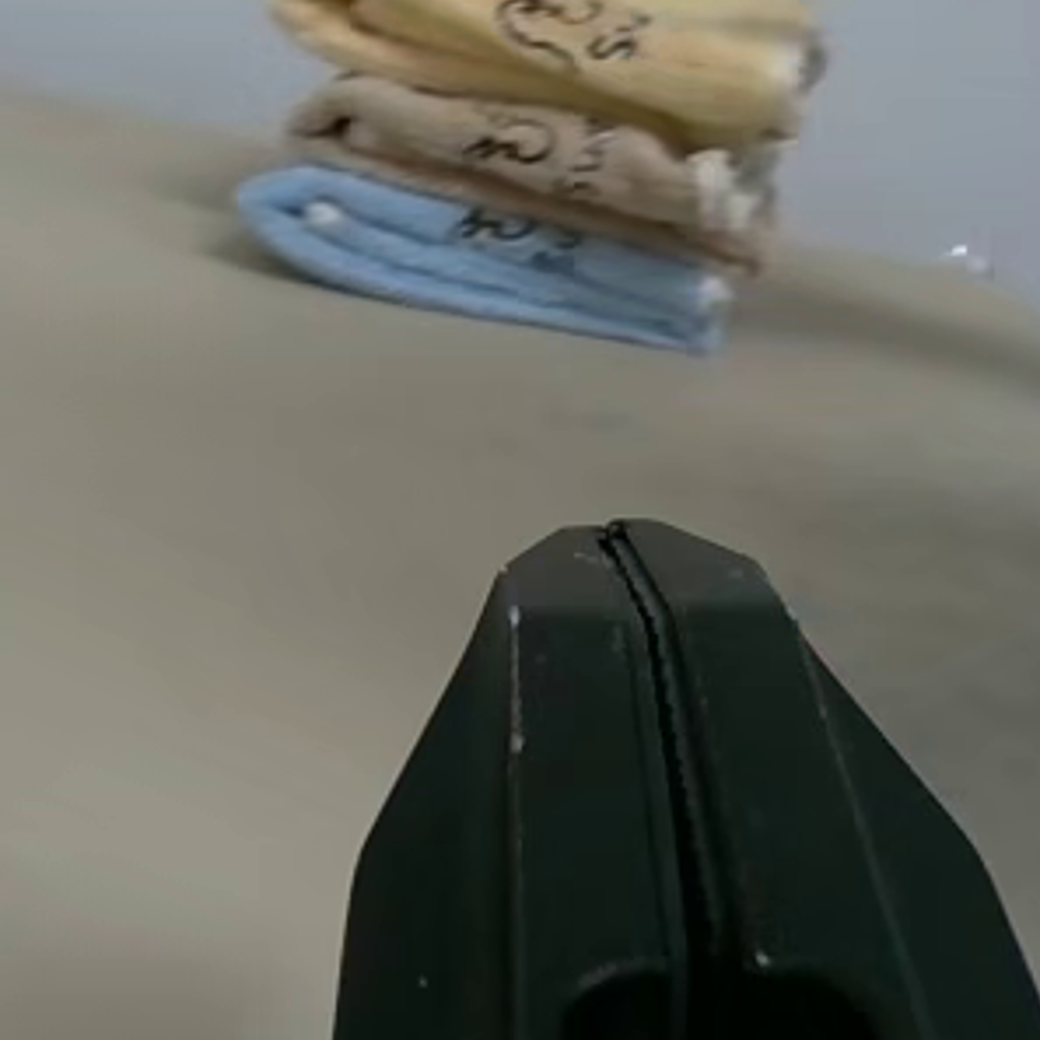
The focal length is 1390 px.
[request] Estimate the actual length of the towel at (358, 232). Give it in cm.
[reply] 15.4 centimeters
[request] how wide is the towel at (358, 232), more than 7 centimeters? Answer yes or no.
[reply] No
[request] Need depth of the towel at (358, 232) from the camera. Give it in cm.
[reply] 42.6 centimeters
